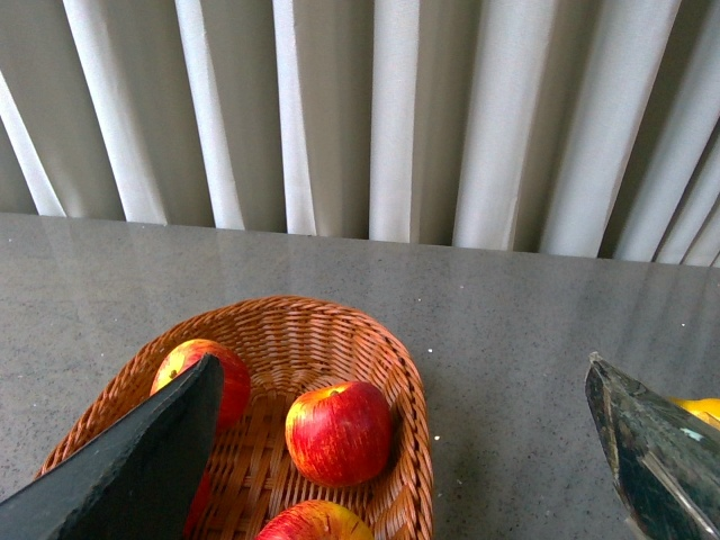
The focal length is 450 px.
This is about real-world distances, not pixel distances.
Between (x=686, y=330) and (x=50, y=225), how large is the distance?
3.068 feet

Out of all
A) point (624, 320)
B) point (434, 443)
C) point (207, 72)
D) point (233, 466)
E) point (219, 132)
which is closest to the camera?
point (233, 466)

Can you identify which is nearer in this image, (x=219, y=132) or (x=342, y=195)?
(x=219, y=132)

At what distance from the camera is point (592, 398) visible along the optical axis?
0.097m

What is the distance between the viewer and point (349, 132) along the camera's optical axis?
630 mm

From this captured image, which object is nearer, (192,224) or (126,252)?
(126,252)

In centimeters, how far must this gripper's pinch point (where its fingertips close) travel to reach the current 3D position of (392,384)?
25.9

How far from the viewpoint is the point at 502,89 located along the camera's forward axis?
21.69 inches

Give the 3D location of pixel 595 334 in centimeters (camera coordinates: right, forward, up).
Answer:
(26.9, 50.8, -6.7)

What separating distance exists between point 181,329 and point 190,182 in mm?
404

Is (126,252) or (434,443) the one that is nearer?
(434,443)

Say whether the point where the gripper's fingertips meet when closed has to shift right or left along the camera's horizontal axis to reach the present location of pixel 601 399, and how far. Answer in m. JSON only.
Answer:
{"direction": "right", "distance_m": 0.041}

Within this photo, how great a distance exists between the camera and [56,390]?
428mm

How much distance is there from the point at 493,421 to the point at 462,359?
82 mm

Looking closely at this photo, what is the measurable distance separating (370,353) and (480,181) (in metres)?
0.347

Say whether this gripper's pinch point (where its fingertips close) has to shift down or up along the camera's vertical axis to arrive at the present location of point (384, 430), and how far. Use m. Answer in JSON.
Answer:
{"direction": "down", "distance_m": 0.083}

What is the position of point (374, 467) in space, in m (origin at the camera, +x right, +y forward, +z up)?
(0.010, 0.294, -0.126)

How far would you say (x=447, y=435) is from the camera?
386 mm

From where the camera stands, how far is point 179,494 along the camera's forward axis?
82 mm

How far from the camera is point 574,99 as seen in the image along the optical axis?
1.892ft

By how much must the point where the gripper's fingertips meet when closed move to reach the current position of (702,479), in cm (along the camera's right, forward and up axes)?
(4.4, -3.3, -1.0)

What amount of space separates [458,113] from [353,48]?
0.163 metres

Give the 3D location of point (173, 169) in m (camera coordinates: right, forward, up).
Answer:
(-0.292, 0.704, 0.168)

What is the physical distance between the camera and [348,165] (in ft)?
2.152

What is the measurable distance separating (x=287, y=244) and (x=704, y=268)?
60.9cm

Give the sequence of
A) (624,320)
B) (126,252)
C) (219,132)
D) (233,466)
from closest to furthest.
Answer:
(233,466), (624,320), (219,132), (126,252)

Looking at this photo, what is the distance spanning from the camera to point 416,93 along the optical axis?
56.0 cm
